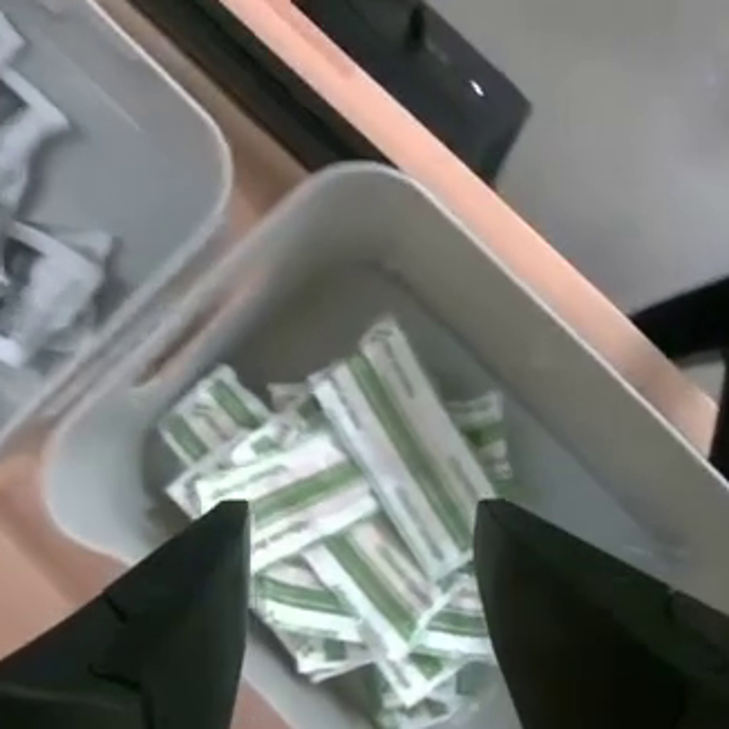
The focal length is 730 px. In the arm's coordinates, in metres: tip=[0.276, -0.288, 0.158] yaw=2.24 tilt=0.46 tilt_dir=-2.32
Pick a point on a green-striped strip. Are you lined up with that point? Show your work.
Green-striped strip: pixel (417, 459)
Where the gripper would land: (367, 493)
Error right in the picture ≈ 0.016 m
Error up in the picture ≈ 0.010 m
Picture right, in the arm's axes = (cos(yaw), sin(yaw)) = (cos(2.24), sin(2.24)) = (-0.620, 0.784)
Picture up, in the arm's axes = (-sin(yaw), cos(yaw)) = (-0.784, -0.620)
Move = error right · picture right + error up · picture up = 0.016 · (-0.620, 0.784) + 0.010 · (-0.784, -0.620) = (-0.018, 0.006) m
Target = tip + move = (0.276, -0.288) + (-0.018, 0.006) = (0.258, -0.282) m
Distance to move = √((-0.018)² + 0.006²) = 0.019 m
Lined up (within 0.02 m)? 0.019 < 0.02, so yes
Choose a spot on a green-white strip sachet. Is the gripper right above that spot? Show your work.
Green-white strip sachet: pixel (303, 488)
Where the gripper would land: (367, 493)
Error right in the picture ≈ -0.020 m
Error up in the picture ≈ 0.002 m
Picture right, in the arm's axes = (cos(yaw), sin(yaw)) = (cos(2.24), sin(2.24)) = (-0.620, 0.784)
Picture up, in the arm's axes = (-sin(yaw), cos(yaw)) = (-0.784, -0.620)
Move = error right · picture right + error up · picture up = -0.020 · (-0.620, 0.784) + 0.002 · (-0.784, -0.620) = (0.011, -0.017) m
Target = tip + move = (0.276, -0.288) + (0.011, -0.017) = (0.287, -0.305) m
Distance to move = √(0.011² + (-0.017)²) = 0.02025 m
Lined up (within 0.02 m)? 0.02025 ≥ 0.02, so no
